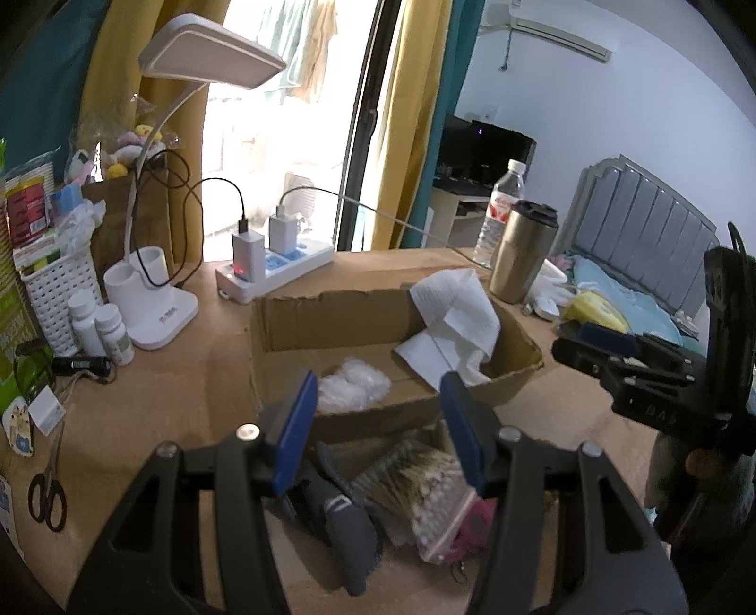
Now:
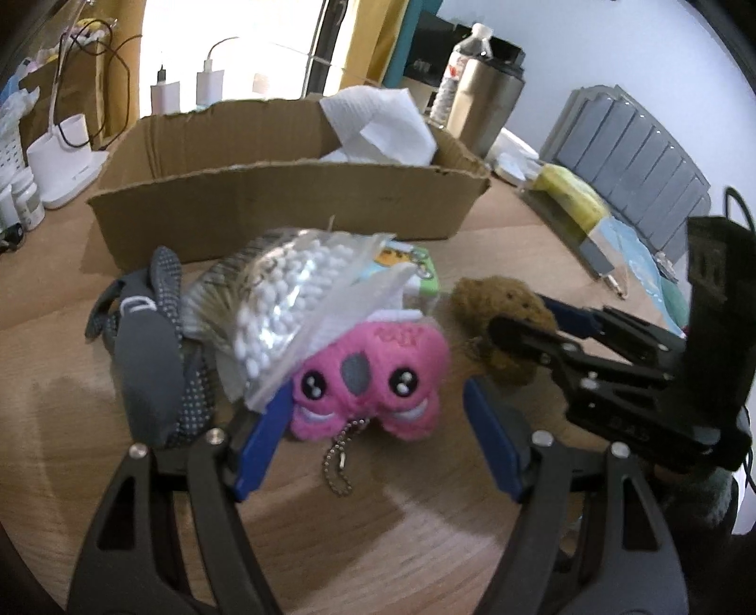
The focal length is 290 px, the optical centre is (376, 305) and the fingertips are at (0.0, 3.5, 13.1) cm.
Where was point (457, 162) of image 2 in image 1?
[518, 342]
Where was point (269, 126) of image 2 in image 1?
[368, 311]
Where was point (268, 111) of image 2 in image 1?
[368, 300]
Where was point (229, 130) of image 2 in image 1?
[335, 314]
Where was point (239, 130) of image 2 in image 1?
[343, 314]
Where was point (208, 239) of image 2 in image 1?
[353, 432]
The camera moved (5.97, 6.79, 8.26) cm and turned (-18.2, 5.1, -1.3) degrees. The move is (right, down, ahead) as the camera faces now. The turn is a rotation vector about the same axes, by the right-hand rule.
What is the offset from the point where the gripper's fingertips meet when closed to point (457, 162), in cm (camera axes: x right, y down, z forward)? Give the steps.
In image 1: (518, 342)
Lens distortion: too large to triangulate
Depth by eye: about 21.5 cm
Right of the camera: about 6.8 cm
Down from the camera: about -12.0 cm
Offset = (right, down, depth) - fingertips = (6.8, -12.0, 21.5) - (0.0, 3.5, 13.1) = (6.8, -15.5, 8.4) cm
Between the fingers? no
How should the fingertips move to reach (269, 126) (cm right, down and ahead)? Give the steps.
In image 1: (368, 311)
Lens distortion: too large to triangulate
Depth by eye: about 20.3 cm
Right of the camera: about -9.2 cm
Down from the camera: about -15.5 cm
Offset = (right, down, depth) - fingertips = (-9.2, -15.5, 20.3) - (0.0, 3.5, 13.1) = (-9.2, -19.0, 7.2) cm
Between the fingers? no
